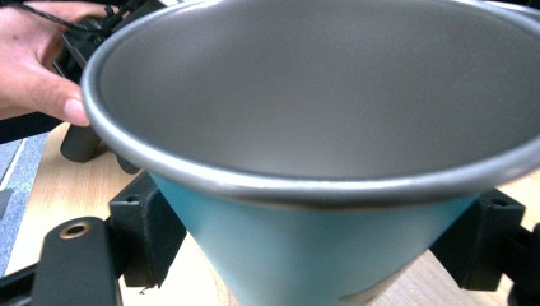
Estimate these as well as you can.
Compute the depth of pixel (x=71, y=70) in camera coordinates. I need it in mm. 165 millimetres
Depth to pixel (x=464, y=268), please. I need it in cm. 7.2 centimetres
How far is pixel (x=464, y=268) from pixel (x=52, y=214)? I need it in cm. 24.2 centimetres
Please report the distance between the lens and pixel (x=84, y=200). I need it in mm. 204 millimetres
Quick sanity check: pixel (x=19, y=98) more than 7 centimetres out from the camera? yep
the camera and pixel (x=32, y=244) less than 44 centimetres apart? yep
